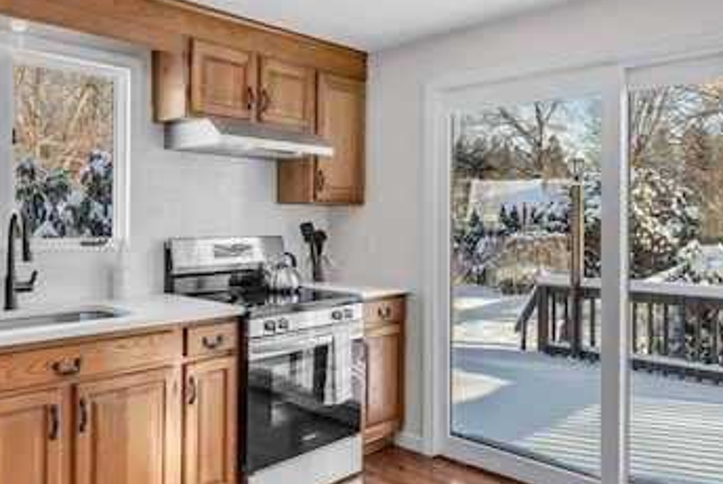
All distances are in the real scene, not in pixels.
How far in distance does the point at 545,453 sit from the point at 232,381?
65.4 inches

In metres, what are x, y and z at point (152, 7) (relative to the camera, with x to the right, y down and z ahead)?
(-0.97, -1.08, 2.83)

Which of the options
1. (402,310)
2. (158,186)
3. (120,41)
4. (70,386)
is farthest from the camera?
(402,310)

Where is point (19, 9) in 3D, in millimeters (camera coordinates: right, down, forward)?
(-1359, -924, 2374)

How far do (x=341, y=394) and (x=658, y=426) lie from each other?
4.76 ft

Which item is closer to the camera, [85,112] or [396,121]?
[85,112]

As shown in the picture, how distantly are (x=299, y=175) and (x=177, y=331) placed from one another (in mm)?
1458

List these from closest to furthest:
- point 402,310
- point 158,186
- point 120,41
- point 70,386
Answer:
point 70,386 → point 120,41 → point 158,186 → point 402,310

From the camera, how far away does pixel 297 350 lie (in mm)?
3089

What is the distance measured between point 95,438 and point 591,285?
92.3 inches

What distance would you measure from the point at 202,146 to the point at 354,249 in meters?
1.36

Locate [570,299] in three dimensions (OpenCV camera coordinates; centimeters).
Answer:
(101, 28, 336)

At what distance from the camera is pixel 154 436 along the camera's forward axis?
2574mm

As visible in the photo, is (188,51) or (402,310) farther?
(402,310)

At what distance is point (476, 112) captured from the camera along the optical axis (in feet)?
12.0

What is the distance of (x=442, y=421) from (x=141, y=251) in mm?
1935

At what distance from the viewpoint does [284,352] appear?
9.93ft

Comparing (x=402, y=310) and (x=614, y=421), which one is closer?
(x=614, y=421)

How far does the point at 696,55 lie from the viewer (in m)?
2.91

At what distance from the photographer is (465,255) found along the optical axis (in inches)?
147

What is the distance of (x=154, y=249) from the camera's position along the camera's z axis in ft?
10.8

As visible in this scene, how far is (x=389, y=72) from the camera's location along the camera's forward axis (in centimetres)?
394

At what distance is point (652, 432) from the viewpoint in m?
3.15
